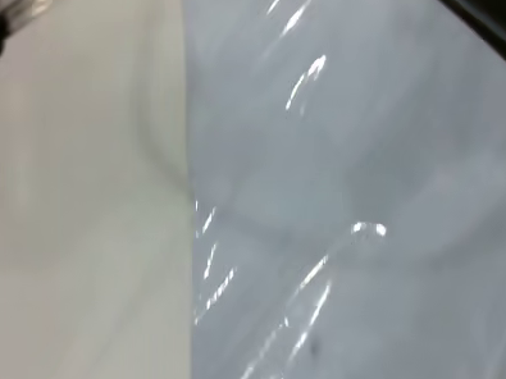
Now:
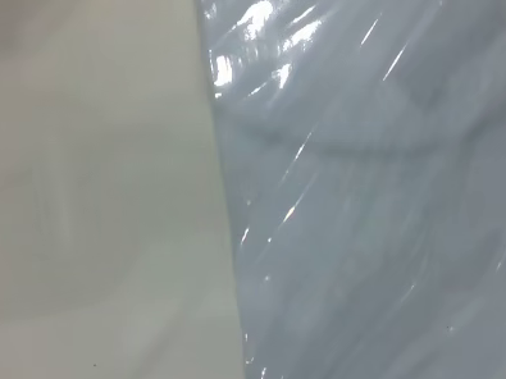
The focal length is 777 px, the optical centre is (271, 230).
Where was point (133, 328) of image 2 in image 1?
[102, 289]
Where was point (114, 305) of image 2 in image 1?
[81, 264]
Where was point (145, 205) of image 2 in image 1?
[114, 156]
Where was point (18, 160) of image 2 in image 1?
out of view
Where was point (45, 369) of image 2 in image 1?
[7, 332]
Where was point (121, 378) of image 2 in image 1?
[89, 342]
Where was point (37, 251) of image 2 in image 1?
out of view
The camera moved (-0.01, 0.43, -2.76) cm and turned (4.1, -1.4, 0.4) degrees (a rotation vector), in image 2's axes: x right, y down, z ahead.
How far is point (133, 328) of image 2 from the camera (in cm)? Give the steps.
In image 1: (102, 289)
Lens distortion: small
With the camera's turn undone = (102, 289) rotated by (-4.1, 1.4, -0.4) degrees = (121, 346)
Disparity in y = 346 - 328 = 18 px
Pixels from centre = 346 - 230 = 116 px
Depth = (focal length * move down - pixels from centre * move ahead) / disparity = (777 * 0.43 - 116 * (-2.76)) / 18 = (334.11 - (-320.16)) / 18 = 654.27 / 18 = 36.3 cm
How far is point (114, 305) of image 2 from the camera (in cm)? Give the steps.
In image 1: (81, 264)
Lens distortion: small
With the camera's turn undone = (81, 264) rotated by (-4.1, 1.4, -0.4) degrees = (100, 321)
Disparity in y = 321 - 305 = 16 px
Pixels from centre = 321 - 230 = 91 px
Depth = (focal length * move down - pixels from centre * move ahead) / disparity = (777 * 0.43 - 91 * (-2.76)) / 16 = (334.11 - (-251.16)) / 16 = 585.27 / 16 = 36.6 cm
